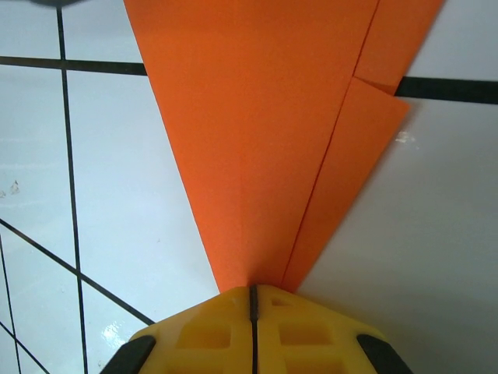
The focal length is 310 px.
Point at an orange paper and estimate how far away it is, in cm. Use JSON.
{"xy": [370, 116], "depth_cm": 6.5}
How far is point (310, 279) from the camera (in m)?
0.083
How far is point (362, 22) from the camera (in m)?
0.062
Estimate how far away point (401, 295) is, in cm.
7.1
